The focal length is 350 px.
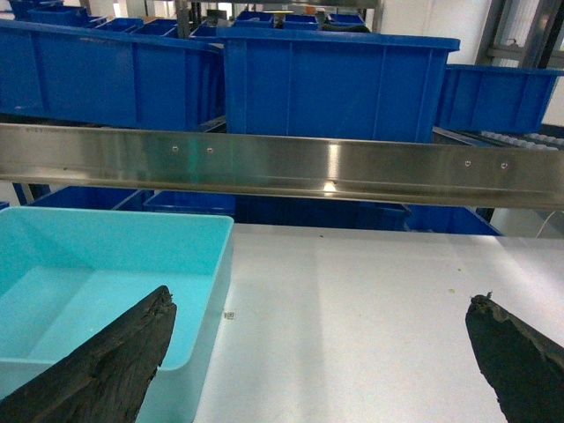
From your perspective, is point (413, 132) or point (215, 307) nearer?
point (215, 307)

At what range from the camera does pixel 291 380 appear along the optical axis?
0.38 m

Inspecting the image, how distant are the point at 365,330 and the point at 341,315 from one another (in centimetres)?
3.7

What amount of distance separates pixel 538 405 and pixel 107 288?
517 millimetres

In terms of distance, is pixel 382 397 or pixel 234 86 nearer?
pixel 382 397

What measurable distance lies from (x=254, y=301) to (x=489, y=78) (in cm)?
80.1

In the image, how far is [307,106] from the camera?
544 mm

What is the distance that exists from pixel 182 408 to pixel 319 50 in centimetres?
47.9

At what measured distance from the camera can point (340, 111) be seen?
21.52 inches

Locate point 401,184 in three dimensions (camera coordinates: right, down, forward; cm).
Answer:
(18.6, -5.7, 58.3)

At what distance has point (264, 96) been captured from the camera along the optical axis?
0.54 m

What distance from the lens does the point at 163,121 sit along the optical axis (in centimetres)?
70.1

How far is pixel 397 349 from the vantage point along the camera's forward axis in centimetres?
42.6

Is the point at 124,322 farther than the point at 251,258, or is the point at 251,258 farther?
the point at 251,258

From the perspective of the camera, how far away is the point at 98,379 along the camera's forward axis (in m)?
0.07

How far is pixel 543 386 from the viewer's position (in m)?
0.07

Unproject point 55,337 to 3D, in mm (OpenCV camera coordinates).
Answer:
(-276, 141, 416)
